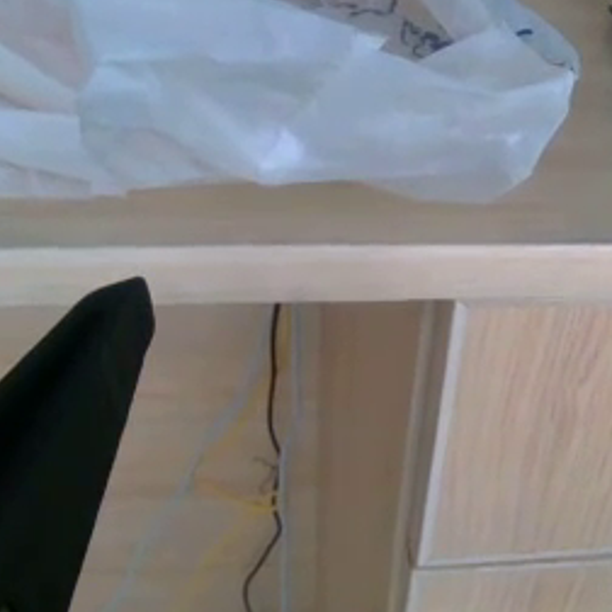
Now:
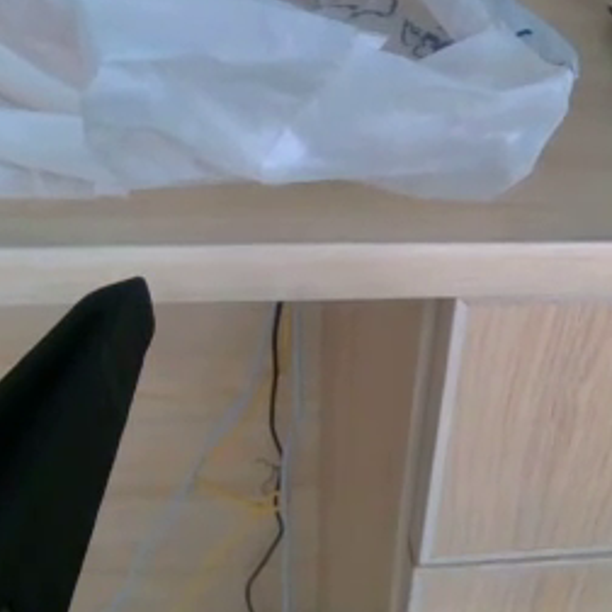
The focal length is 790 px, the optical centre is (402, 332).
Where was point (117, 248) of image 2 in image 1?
[116, 249]
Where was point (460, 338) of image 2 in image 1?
[459, 340]
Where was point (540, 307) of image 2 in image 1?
[540, 308]
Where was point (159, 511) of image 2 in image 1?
[156, 510]
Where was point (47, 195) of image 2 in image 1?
[44, 195]
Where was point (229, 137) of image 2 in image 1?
[227, 137]
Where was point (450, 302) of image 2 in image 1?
[449, 303]
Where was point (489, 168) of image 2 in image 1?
[489, 170]
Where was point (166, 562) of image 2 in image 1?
[164, 561]
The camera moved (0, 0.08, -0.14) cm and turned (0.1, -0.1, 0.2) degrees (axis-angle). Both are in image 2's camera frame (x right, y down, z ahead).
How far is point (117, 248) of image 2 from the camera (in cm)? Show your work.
Match in image 1: (116, 249)
Lens distortion: small
Corrected for the turn = (116, 249) rotated by (-0.1, 0.1, -0.2) degrees = (117, 251)
Disparity in y = 251 - 248 = 3 px, too small to triangulate
Estimated depth ≈ 22.4 cm
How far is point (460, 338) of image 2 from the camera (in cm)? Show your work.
Match in image 1: (459, 340)
Lens distortion: small
Corrected for the turn = (459, 340) rotated by (-0.1, 0.1, -0.2) degrees = (460, 341)
Disparity in y = 341 - 338 = 3 px, too small to triangulate
Estimated depth ≈ 25.3 cm
